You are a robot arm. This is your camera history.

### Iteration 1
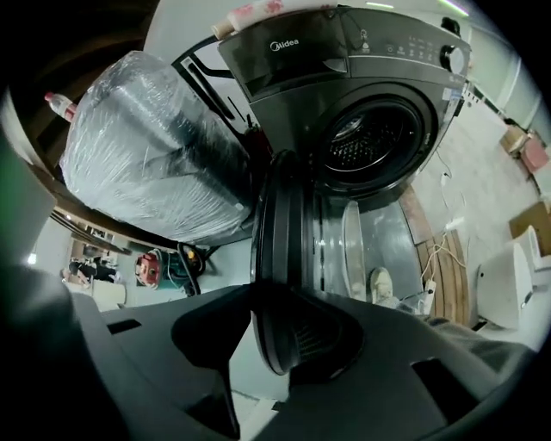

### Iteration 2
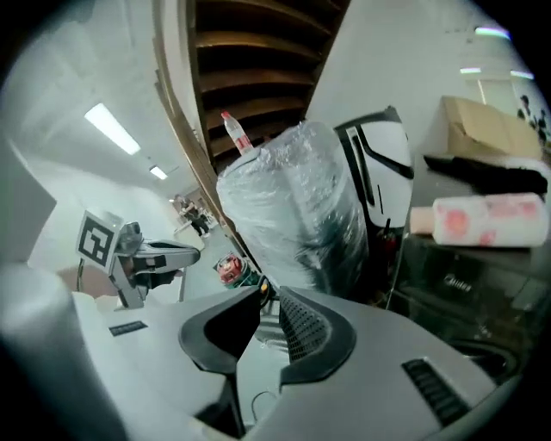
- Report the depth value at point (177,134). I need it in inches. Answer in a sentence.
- The distance from the camera to point (177,134) is 32.0 inches.
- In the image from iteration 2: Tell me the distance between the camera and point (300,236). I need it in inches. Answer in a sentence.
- The distance from the camera to point (300,236) comes out to 18.1 inches.
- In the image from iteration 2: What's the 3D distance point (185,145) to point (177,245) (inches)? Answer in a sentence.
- Taking depth into account, point (185,145) and point (177,245) are 43.6 inches apart.
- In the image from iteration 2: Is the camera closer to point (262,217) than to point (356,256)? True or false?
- true
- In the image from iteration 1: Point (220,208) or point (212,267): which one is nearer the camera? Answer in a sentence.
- Of point (220,208) and point (212,267), the one in front from the camera's view is point (220,208).
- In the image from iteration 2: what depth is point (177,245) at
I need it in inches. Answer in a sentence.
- Point (177,245) lies at roughly 8.3 inches from the camera.
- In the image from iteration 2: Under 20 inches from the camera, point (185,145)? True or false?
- false
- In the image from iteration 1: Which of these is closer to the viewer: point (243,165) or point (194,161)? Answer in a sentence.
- From the camera's viewpoint, the closer of point (243,165) and point (194,161) is point (194,161).
